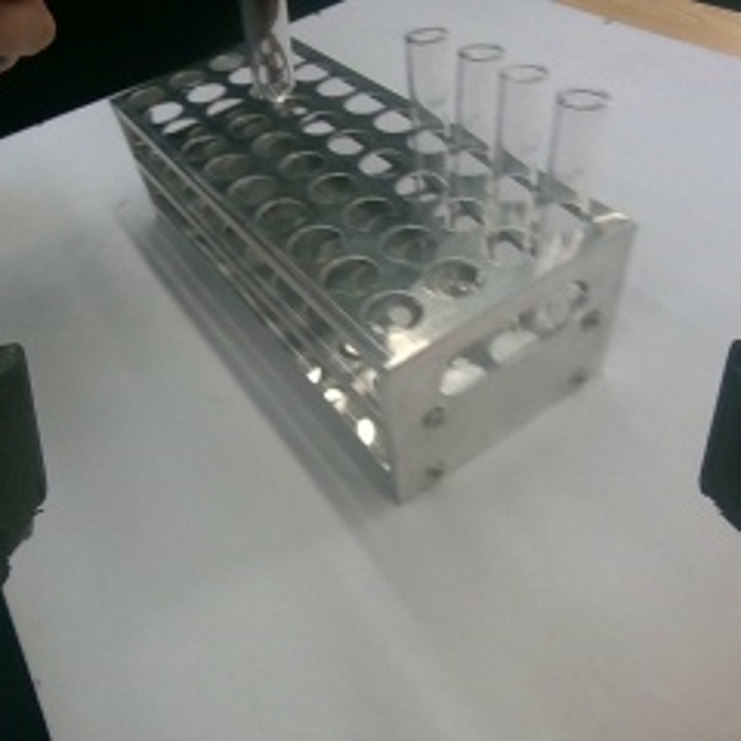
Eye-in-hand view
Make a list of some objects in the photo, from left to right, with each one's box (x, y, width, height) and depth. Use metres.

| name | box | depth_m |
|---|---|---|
| metal test tube rack | [111, 40, 525, 460] | 0.211 |
| glass test tube | [404, 28, 50, 173] | 0.240 |
| glass test tube | [448, 43, 55, 189] | 0.225 |
| glass test tube | [488, 65, 62, 188] | 0.213 |
| glass test tube | [546, 90, 65, 123] | 0.196 |

